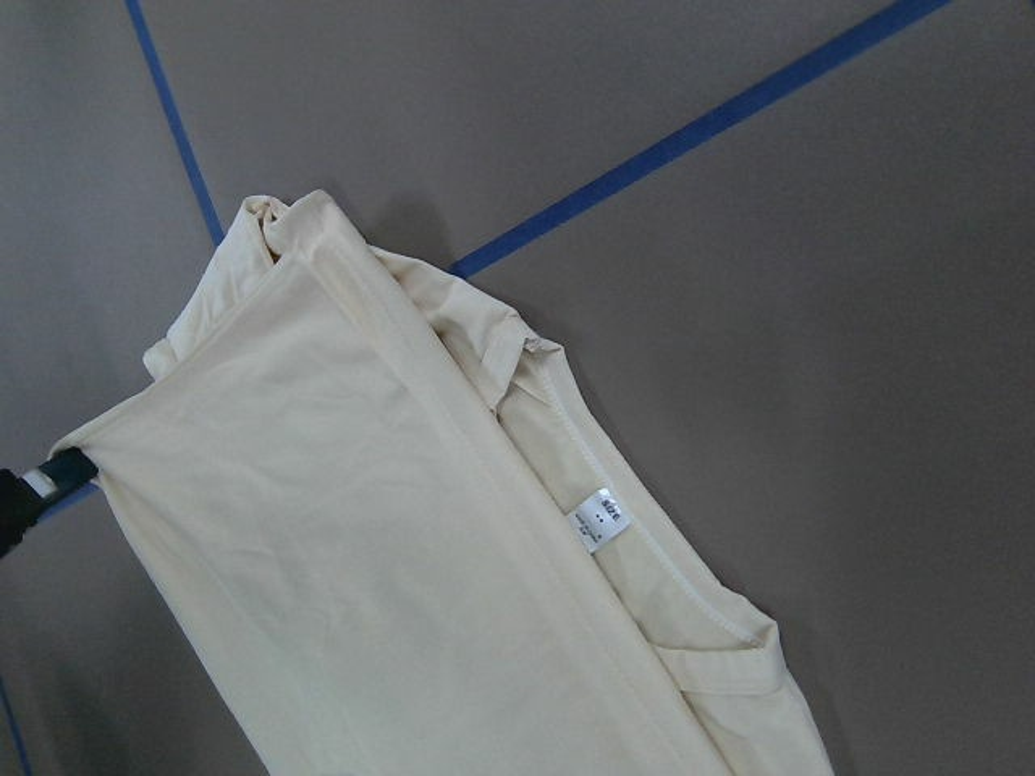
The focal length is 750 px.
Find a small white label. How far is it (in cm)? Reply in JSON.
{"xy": [599, 521], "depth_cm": 34.0}
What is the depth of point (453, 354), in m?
0.360
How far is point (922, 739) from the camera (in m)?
0.291
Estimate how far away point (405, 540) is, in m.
0.387
